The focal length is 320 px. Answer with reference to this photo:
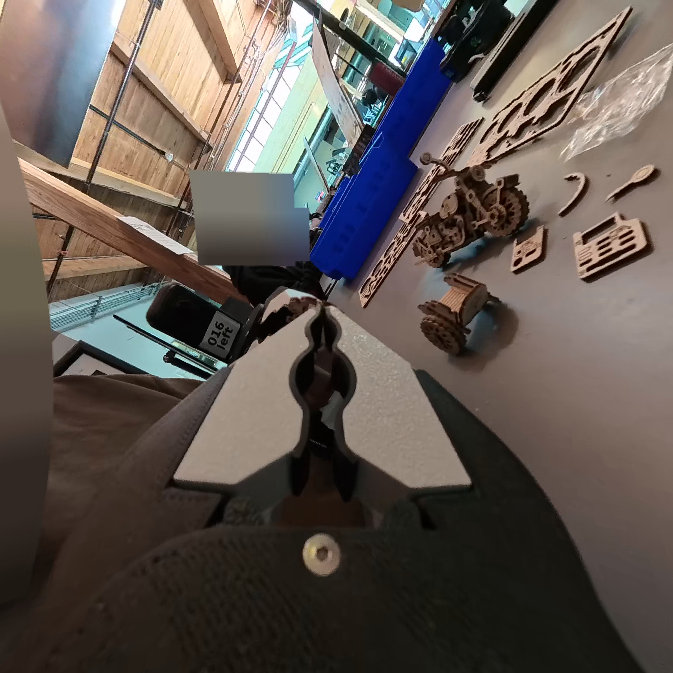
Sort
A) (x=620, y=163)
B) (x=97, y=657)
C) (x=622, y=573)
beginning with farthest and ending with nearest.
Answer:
(x=620, y=163)
(x=622, y=573)
(x=97, y=657)

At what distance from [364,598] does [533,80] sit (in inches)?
19.29

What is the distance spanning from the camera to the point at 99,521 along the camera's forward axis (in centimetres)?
5.6

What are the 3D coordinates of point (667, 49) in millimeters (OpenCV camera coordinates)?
(186, -162, 187)

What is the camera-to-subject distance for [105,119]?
11.224ft

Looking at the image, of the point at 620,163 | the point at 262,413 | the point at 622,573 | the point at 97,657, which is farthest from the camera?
the point at 620,163

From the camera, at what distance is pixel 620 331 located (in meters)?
0.142

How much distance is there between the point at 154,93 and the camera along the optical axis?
399.0cm

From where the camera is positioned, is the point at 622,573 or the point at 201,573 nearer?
the point at 201,573

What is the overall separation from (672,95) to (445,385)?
0.202m

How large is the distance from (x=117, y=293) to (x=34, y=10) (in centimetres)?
368.7

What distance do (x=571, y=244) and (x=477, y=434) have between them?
171 millimetres

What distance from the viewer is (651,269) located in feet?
0.467

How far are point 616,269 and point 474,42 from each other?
73.3 centimetres

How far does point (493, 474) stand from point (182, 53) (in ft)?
19.325

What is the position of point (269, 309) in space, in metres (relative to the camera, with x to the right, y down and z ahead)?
(-0.056, -0.022, 0.256)

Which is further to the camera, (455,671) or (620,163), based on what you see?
(620,163)

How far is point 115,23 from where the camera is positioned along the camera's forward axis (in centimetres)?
191.2

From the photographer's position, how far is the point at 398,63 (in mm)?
4176

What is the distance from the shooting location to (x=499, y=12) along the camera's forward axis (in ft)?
1.900

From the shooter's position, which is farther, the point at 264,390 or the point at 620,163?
the point at 620,163

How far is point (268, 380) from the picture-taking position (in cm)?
8.9

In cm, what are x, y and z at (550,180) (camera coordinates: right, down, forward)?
(15.6, -11.5, 24.0)
